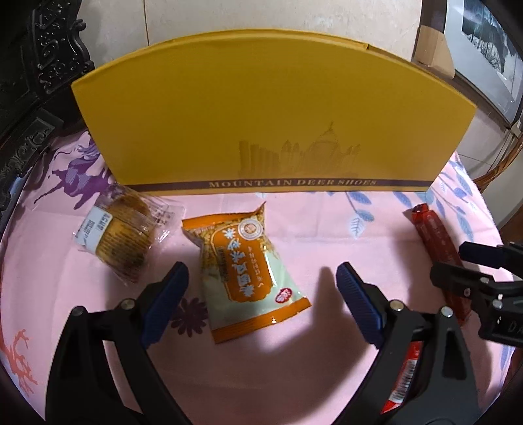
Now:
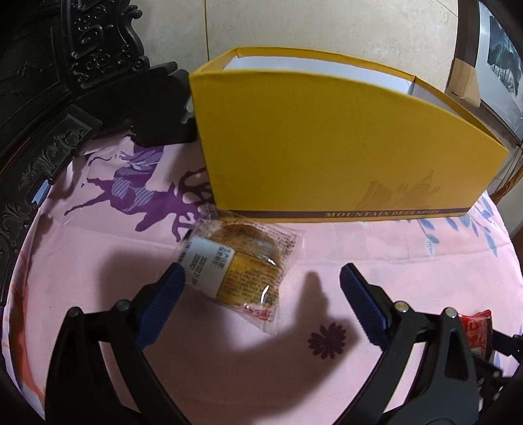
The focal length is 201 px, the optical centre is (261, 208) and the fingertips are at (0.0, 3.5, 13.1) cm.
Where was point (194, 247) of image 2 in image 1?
[90, 214]
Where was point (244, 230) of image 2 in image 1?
[123, 199]
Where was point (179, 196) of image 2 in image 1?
[105, 178]
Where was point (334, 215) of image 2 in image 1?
[218, 184]
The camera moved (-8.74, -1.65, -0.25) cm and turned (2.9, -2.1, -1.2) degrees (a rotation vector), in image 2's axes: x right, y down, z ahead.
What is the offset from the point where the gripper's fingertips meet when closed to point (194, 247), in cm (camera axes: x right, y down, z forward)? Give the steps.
In image 1: (90, 214)
Lens distortion: too large to triangulate
Depth by eye: about 12.2 cm
Right of the camera: about -4.3 cm
Down from the camera: about 2.5 cm
Offset = (right, down, depth) - fingertips = (-4.3, 2.5, 12.2) - (0.0, 3.5, 13.1) = (-4.3, -1.0, -0.9) cm
Would closing now pinch that exact spot? maybe
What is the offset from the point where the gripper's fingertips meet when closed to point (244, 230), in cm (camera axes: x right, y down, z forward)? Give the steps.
In image 1: (123, 199)
Lens distortion: too large to triangulate
Depth by eye: about 13.6 cm
Right of the camera = (x - centre x) * depth / focal length = (244 - 261) * 13.6 / 201 = -1.2 cm
Down from the camera = (y - centre y) * depth / focal length = (230 - 208) * 13.6 / 201 = 1.5 cm
Offset = (right, down, depth) - fingertips = (-1.2, 1.5, 13.6) - (0.0, 3.5, 13.1) = (-1.2, -2.0, 0.5) cm
Would closing now pinch that exact spot? maybe
